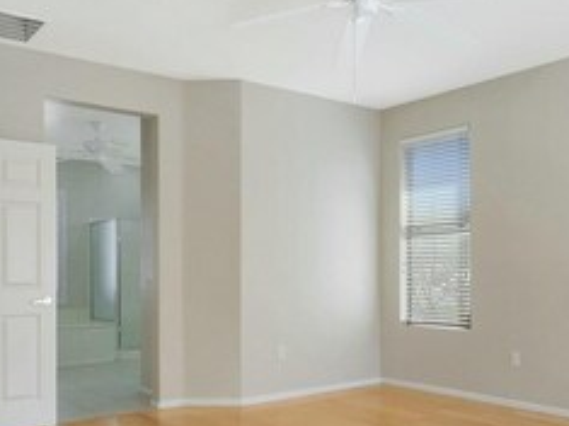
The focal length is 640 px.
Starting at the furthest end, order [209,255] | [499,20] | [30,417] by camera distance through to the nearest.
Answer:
[209,255], [30,417], [499,20]

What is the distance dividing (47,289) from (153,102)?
69.7 inches

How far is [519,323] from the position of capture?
4.96 metres

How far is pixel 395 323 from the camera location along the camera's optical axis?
245 inches

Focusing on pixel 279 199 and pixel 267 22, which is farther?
pixel 279 199

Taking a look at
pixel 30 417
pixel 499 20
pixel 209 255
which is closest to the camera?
pixel 499 20

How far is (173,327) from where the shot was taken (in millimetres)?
5721

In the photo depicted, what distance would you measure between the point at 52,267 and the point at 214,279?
1275 millimetres

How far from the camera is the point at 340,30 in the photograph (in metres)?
4.54

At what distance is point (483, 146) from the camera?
5.45 meters

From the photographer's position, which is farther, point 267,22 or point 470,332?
point 470,332

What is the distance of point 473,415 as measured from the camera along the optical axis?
4.72m

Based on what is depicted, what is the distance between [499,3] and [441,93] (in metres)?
2.05

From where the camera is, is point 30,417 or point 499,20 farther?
point 30,417

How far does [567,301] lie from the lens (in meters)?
4.58

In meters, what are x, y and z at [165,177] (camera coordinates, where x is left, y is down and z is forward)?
(0.92, -0.27, 5.83)

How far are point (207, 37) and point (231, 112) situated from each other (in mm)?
1116

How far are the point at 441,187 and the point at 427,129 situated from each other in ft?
1.88

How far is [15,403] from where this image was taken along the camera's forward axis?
4.88 m

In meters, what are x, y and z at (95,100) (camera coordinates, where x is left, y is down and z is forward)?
(1.38, -0.85, 5.55)

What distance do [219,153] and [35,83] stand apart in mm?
1422

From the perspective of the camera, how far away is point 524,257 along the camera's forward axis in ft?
16.3

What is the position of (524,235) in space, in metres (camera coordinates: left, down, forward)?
(-1.99, 0.19, 4.99)
